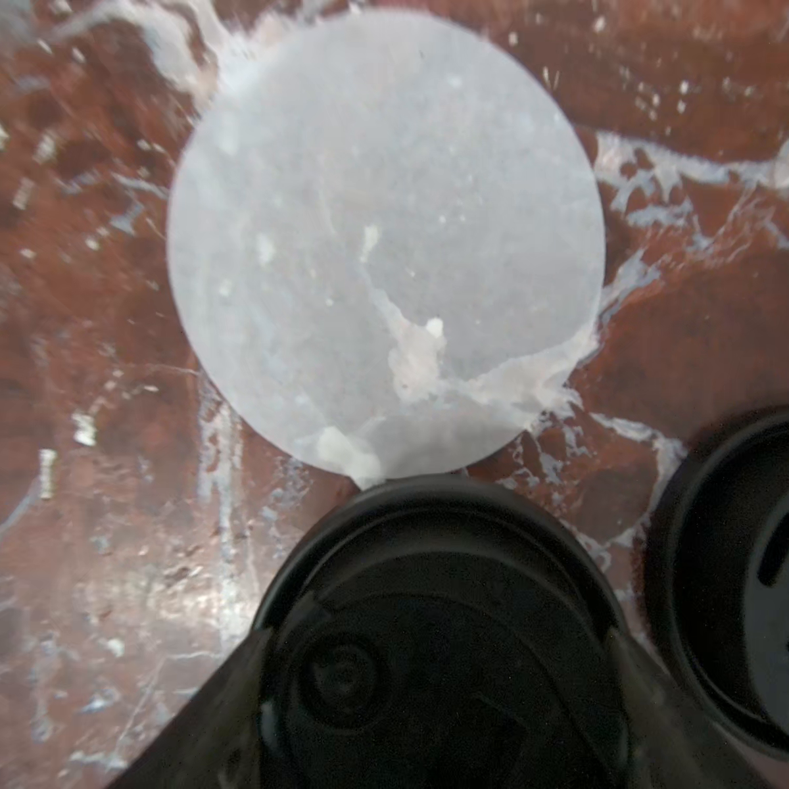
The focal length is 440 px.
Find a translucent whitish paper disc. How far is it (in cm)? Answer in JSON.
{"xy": [386, 220], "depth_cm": 12.6}
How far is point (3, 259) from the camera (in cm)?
12.2
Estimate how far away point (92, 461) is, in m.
0.121
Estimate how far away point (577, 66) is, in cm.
12.9
